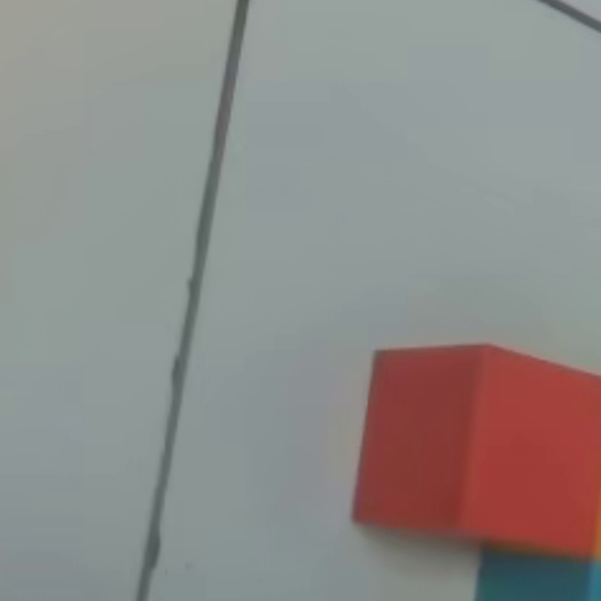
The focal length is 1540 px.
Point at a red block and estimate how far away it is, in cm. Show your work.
Pixel: (485, 439)
Endpoints: (472, 535), (500, 352)
Apparent size = sqrt((500 - 472)**2 + (535 - 352)**2) = 185 px
Physical size ~ 3.9 cm
Distance from the camera = focal length * physical size / apparent size = 1540 * 3.9 / 185 = 32.5 cm
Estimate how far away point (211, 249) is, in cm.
32.8
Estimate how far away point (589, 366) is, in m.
0.400
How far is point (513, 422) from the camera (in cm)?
32.8
